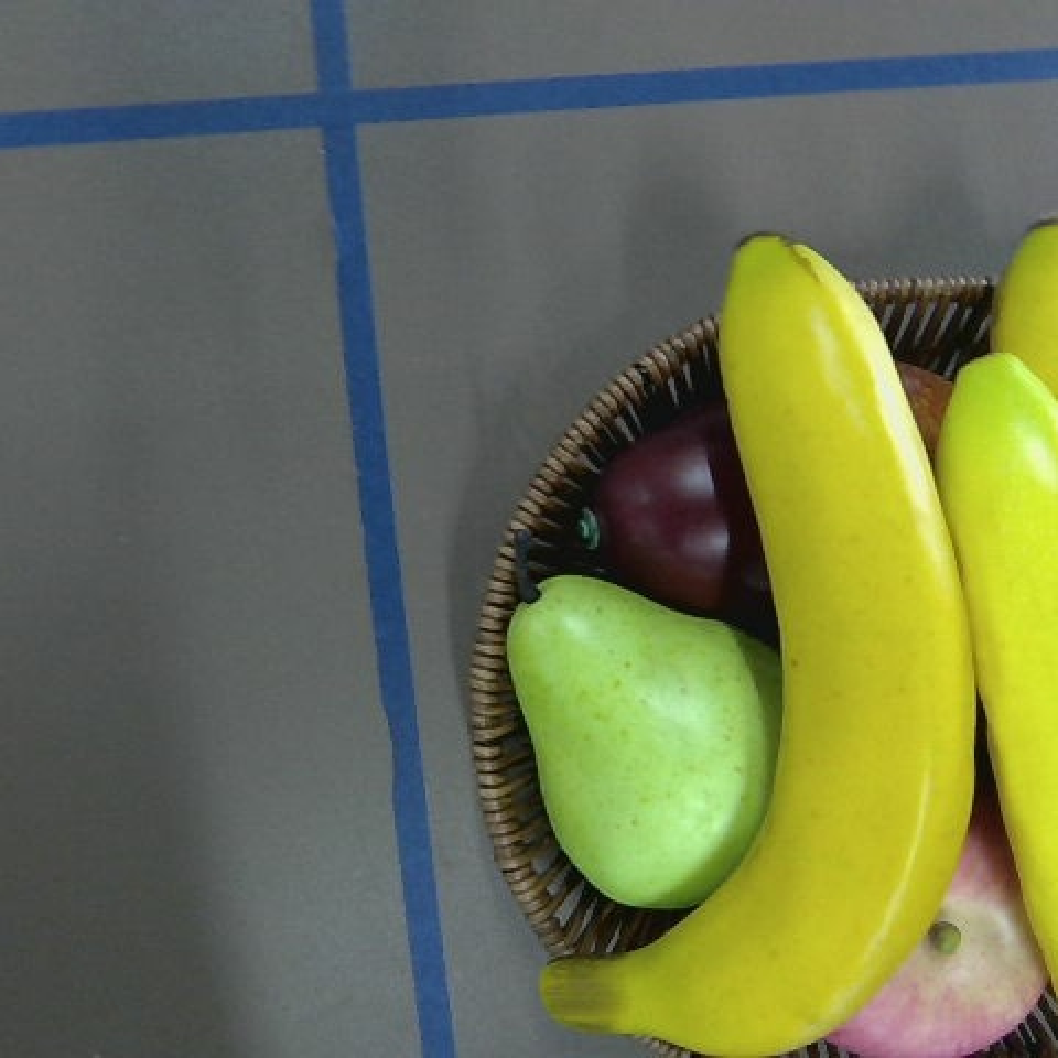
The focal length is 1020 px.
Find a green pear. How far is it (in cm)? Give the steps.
Pixel: (653, 704)
Edges: (584, 876), (673, 608)
Apparent size = sqrt((673 - 584)**2 + (876 - 608)**2) = 282 px
Physical size ~ 7.0 cm
Distance = focal length * physical size / apparent size = 1020 * 7.0 / 282 = 25.3 cm
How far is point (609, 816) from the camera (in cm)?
24.0
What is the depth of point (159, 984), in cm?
30.0
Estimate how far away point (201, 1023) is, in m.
0.302
